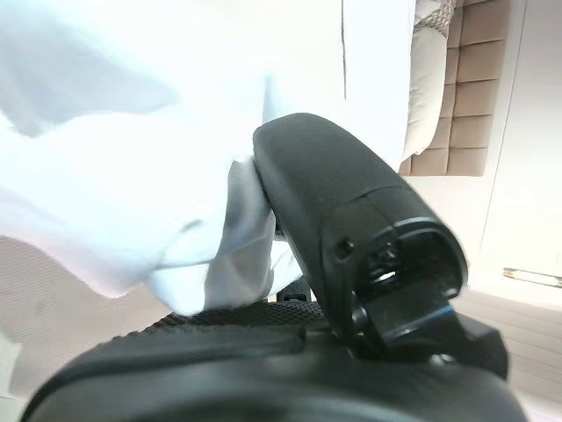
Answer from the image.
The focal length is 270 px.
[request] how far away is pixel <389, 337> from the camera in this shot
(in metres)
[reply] 0.048
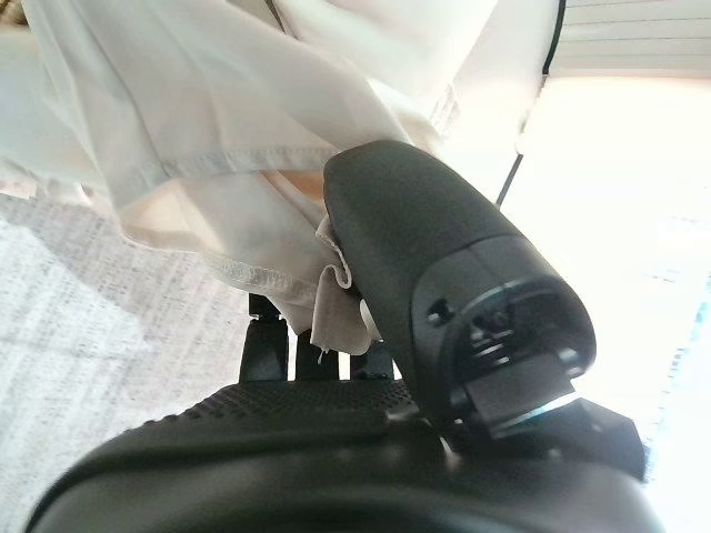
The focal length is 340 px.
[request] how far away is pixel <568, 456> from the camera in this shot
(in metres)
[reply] 0.051
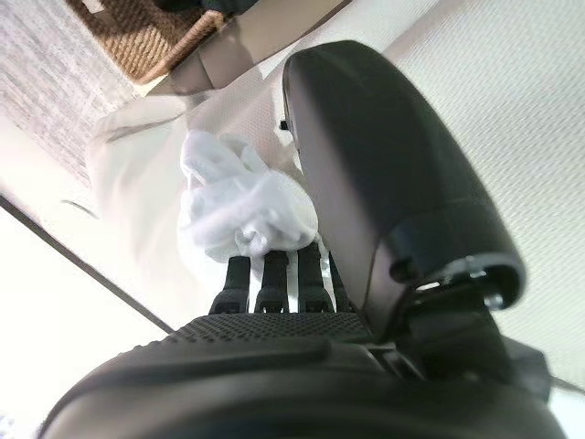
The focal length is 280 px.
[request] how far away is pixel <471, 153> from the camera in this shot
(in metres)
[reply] 0.154
